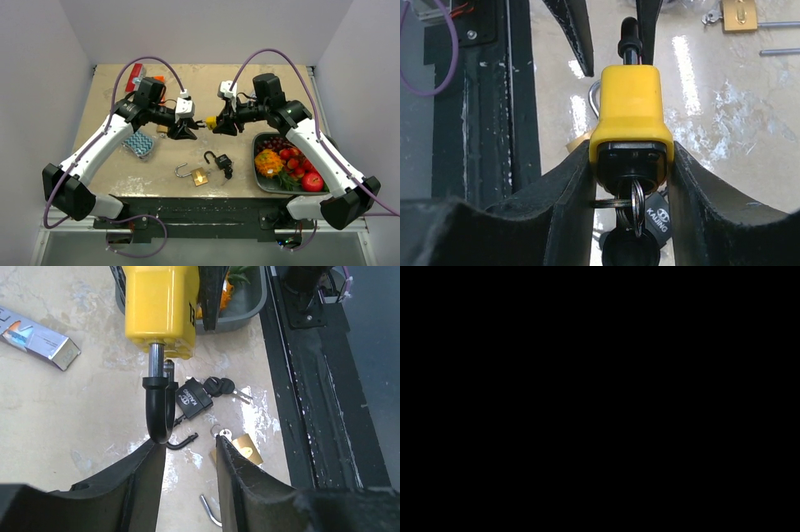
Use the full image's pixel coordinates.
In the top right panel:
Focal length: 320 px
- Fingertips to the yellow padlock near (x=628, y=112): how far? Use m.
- roughly 0.041 m
